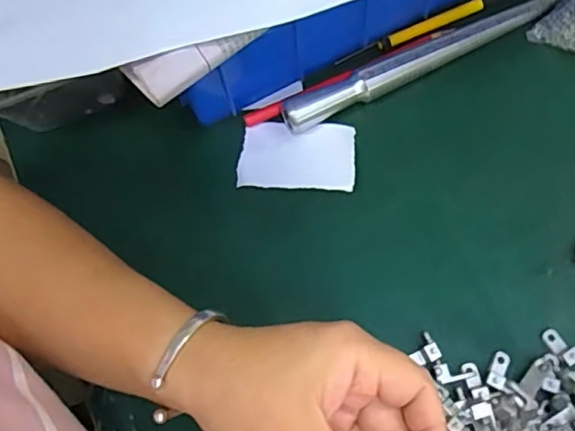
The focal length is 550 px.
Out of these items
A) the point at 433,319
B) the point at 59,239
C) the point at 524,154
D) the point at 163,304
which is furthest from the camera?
the point at 524,154

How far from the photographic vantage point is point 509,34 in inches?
16.06

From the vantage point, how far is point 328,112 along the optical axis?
1.270 feet

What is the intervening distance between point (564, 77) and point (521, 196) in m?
0.106

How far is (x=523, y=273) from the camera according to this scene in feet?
1.120

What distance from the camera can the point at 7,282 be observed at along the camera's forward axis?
0.923 feet

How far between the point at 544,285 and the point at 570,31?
189 millimetres

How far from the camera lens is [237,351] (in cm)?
23.9

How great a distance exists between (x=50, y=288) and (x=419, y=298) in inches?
8.35

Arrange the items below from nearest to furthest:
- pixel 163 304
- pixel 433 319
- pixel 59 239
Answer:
pixel 163 304
pixel 59 239
pixel 433 319

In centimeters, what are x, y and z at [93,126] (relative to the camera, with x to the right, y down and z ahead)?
(-14.2, -6.5, 41.4)

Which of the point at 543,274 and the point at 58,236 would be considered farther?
the point at 543,274

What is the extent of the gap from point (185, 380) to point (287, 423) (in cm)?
4.8

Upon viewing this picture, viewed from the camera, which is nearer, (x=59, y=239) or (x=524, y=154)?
(x=59, y=239)

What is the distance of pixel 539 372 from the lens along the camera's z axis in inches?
12.09

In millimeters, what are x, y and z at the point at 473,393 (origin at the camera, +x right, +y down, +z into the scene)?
(108, 103, 308)

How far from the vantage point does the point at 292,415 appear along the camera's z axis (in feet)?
0.739

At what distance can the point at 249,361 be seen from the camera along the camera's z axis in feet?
0.771

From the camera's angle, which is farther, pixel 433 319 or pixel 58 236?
pixel 433 319

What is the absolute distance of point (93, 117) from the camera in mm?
420

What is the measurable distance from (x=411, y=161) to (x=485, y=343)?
0.435 feet

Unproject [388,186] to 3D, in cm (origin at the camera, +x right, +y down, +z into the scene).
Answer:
(7.0, -2.0, 37.6)

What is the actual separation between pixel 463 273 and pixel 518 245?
1.64 inches
